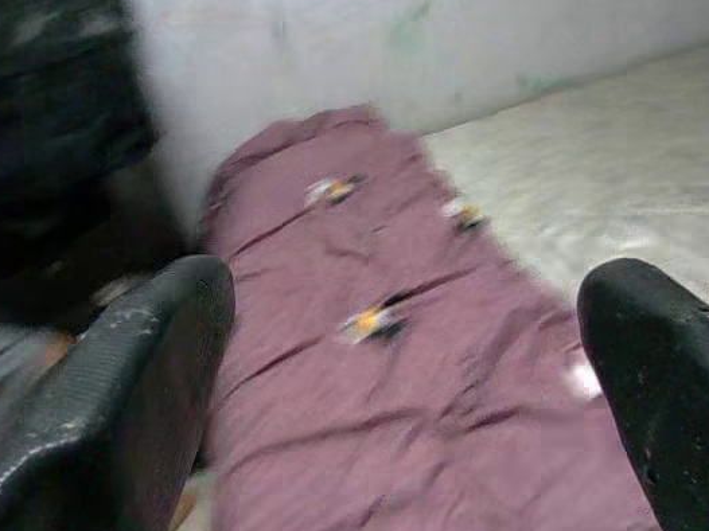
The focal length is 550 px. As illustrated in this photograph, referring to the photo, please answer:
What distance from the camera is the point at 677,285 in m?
0.082

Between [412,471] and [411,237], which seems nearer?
[412,471]

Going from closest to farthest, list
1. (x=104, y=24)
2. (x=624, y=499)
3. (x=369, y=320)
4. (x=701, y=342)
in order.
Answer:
1. (x=701, y=342)
2. (x=624, y=499)
3. (x=369, y=320)
4. (x=104, y=24)

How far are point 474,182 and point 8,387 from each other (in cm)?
83.8

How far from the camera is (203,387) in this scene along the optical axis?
0.092m

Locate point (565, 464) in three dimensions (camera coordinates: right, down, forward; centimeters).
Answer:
(18.0, 16.9, 46.1)

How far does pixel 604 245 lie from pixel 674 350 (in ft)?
2.531

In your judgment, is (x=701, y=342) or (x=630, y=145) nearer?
(x=701, y=342)

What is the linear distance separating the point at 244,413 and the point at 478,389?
290 mm

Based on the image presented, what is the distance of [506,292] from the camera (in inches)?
27.34

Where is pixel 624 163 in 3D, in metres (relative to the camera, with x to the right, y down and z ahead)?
(0.484, -0.183, 0.959)

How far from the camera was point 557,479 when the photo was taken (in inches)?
17.79

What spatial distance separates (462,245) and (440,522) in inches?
17.83

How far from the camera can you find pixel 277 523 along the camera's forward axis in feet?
1.704

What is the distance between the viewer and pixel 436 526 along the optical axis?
0.471 metres

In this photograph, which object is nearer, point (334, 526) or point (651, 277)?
point (651, 277)

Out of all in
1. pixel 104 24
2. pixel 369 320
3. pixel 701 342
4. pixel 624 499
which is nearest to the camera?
pixel 701 342

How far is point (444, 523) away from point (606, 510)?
0.133 meters

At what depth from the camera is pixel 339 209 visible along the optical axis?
1.051 m

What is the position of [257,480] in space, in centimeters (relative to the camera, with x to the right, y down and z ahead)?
(-10.0, 22.4, 57.8)

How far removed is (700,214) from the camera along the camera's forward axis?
77.2 cm

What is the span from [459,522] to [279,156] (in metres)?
0.928

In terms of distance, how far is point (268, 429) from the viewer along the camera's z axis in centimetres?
63.4
